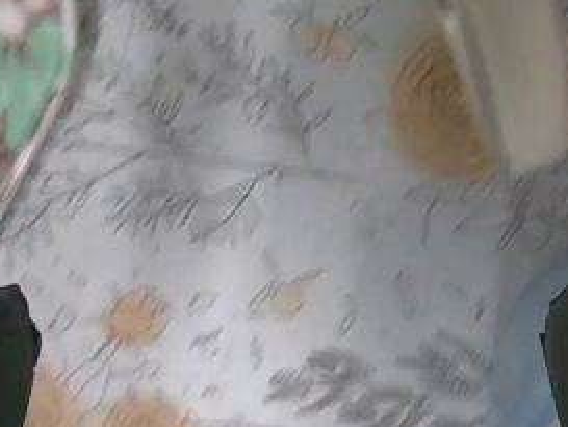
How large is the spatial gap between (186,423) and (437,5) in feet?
0.476

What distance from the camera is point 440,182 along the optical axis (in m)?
0.253

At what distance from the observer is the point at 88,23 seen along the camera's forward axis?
0.861 ft

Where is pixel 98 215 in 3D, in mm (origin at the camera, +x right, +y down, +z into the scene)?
(-56, 0, 272)

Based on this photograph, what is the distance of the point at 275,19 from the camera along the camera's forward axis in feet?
0.831

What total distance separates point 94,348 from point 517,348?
0.127m

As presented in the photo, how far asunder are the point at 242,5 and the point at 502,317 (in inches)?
4.54

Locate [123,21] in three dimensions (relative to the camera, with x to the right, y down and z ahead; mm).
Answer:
(-47, -56, 261)

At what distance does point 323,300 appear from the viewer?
0.868 ft

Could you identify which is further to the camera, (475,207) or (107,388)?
(107,388)

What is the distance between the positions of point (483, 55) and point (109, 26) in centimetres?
13.5

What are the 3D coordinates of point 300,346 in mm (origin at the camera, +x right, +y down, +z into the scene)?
(5, 39, 268)

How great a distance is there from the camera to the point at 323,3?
250mm

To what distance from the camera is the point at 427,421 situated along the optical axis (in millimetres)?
265

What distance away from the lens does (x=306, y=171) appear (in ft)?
0.850

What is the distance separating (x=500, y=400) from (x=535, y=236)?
49 millimetres

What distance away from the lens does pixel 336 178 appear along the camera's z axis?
0.258 meters

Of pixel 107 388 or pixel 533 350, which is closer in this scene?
pixel 533 350

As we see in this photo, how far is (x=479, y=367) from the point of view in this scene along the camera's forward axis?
0.853 ft

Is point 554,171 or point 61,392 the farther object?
point 61,392

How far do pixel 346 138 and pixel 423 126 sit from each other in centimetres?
2.2
